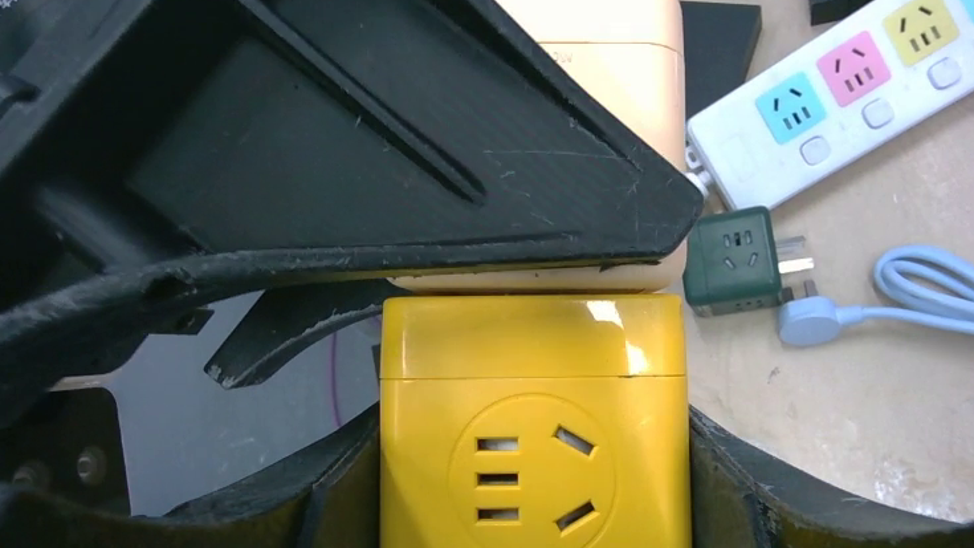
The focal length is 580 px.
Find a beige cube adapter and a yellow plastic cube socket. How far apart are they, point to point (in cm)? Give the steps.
Beige cube adapter: at (603, 23), depth ≈ 10.6 cm
Yellow plastic cube socket: at (537, 494), depth ≈ 10.4 cm
Gap in the image plane ≈ 8.7 cm
Depth gap = 10.6 - 10.4 = 0.2 cm
Total distance = √(gap in the image plane² + depth gap²) = √(8.7² + 0.2²) = 8.7 cm
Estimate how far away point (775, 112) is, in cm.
36.5
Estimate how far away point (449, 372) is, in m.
0.106
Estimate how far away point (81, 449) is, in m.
0.148
